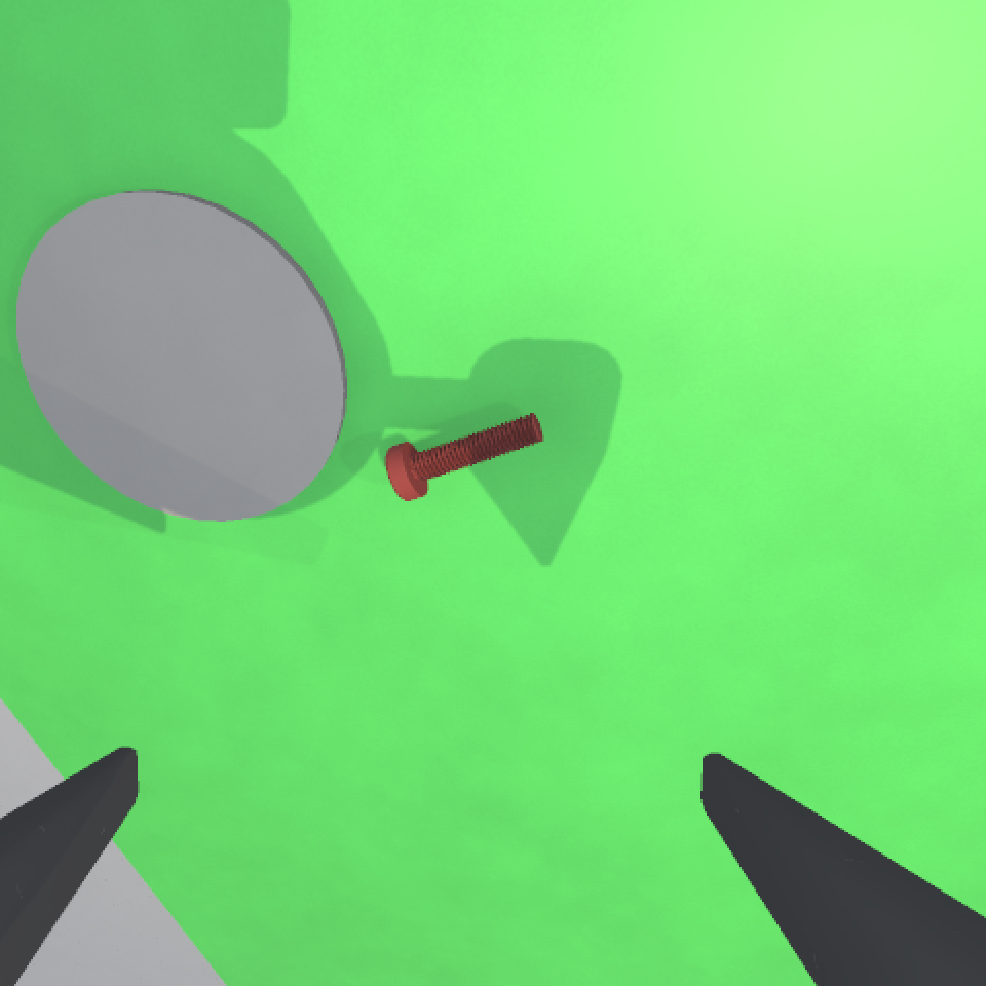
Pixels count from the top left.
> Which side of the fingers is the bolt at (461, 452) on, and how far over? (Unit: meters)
0.010 m to the right.
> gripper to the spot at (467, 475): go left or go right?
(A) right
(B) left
A
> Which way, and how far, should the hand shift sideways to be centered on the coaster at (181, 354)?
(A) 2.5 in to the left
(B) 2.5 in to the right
A
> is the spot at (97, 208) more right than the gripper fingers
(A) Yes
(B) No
B
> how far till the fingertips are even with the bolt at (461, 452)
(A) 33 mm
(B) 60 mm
B
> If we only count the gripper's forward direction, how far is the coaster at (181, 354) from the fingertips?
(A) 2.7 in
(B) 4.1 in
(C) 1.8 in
A
